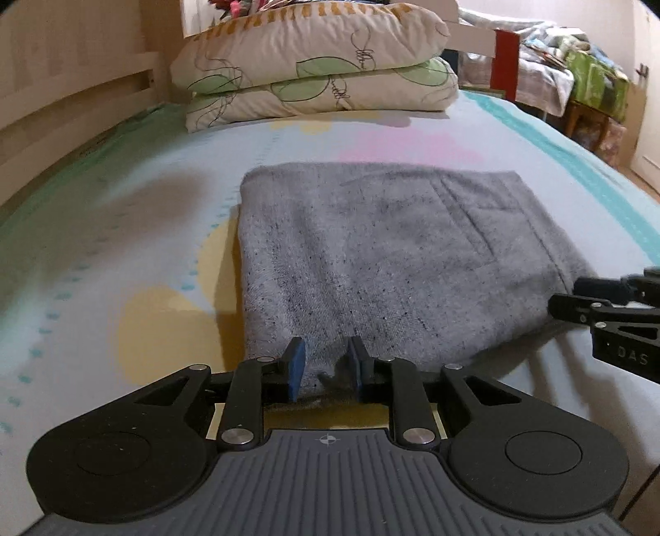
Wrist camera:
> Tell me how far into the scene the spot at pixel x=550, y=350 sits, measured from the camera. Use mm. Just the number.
154
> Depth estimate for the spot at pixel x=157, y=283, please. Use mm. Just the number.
232
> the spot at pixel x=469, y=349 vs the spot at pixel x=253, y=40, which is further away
spot at pixel x=253, y=40
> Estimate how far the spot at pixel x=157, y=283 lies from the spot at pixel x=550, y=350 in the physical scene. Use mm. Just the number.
308
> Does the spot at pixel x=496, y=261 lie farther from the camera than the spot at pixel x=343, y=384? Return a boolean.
true
